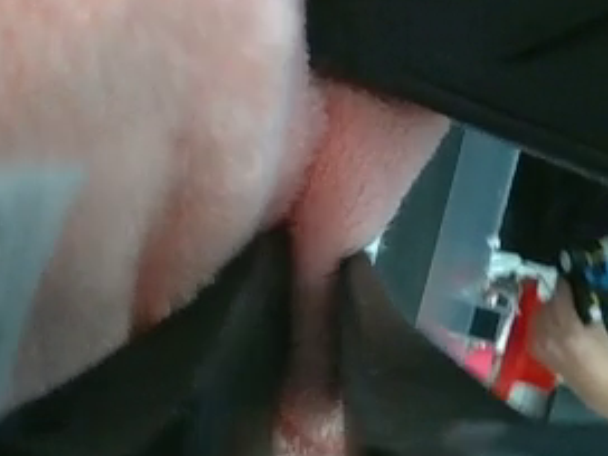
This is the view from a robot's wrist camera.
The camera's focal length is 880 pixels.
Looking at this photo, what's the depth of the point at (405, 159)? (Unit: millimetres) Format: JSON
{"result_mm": 143}
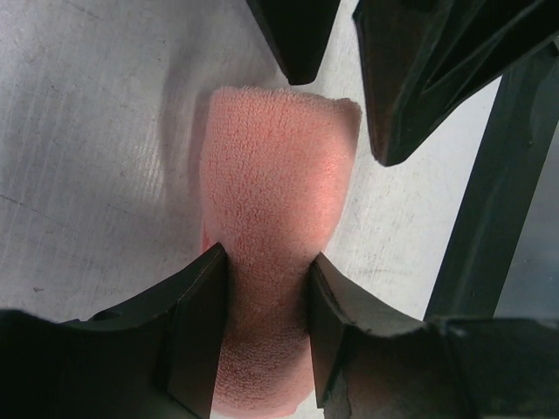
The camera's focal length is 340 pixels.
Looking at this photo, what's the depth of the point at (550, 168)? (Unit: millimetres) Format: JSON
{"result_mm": 371}
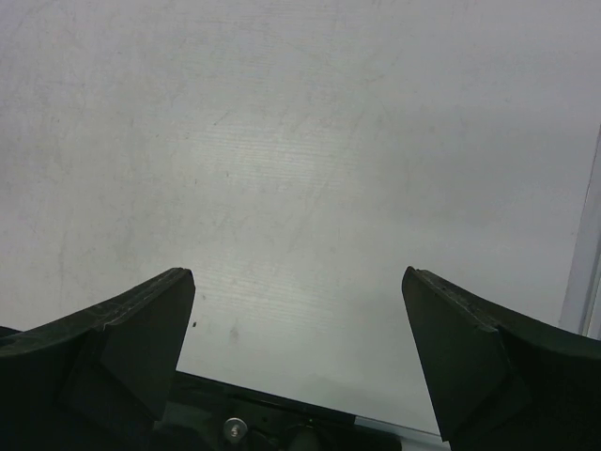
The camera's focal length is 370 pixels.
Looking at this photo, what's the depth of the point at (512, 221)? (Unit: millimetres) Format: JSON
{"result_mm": 370}
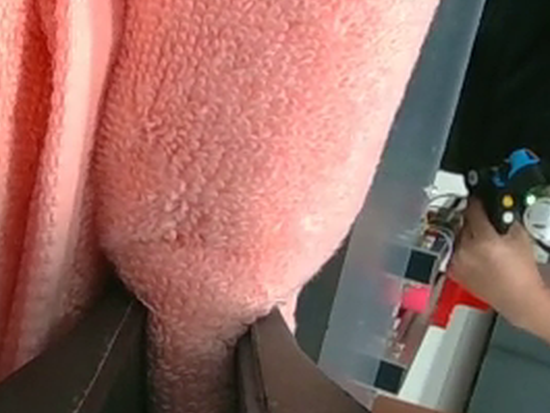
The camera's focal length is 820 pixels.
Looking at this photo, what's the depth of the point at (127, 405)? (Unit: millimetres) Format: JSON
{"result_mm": 103}
